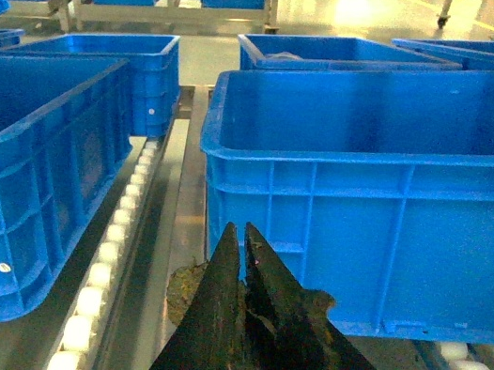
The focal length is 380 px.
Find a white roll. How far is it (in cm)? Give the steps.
Pixel: (79, 327)
Opposite edges: (74, 351), (81, 316)
Apparent size = √((81 − 74)² + (351 − 316)²) = 36 px
Real size ≈ 2.9 cm
Depth = focal length × real size / apparent size = 380 × 2.9 / 36 = 30.6 cm
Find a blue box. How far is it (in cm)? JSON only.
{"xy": [362, 172], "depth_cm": 25.4}
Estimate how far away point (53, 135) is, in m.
0.352
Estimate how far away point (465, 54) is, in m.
0.740
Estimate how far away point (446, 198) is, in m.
0.252
